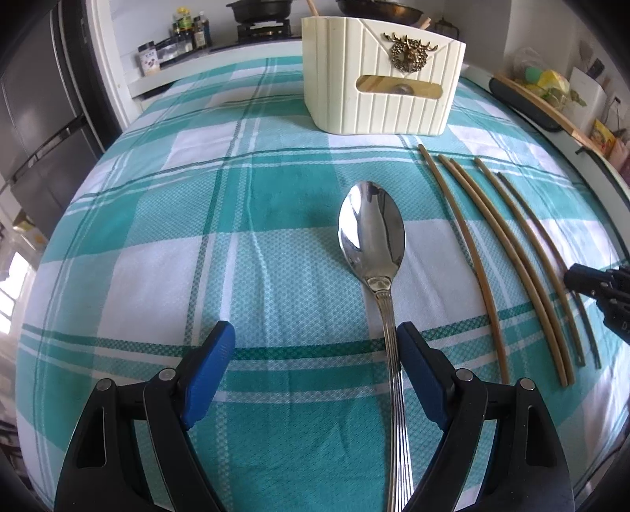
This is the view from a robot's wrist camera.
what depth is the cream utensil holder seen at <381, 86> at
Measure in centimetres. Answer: Around 18.0 centimetres.
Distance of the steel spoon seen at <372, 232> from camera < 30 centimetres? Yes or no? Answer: yes
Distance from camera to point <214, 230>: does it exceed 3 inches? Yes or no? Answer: yes
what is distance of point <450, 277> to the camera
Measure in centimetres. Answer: 13.3 centimetres from the camera.
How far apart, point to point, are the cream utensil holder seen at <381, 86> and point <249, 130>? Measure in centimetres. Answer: Straight line: 14.7 centimetres.
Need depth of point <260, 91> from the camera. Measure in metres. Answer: Roughly 0.319 metres from the viewpoint.
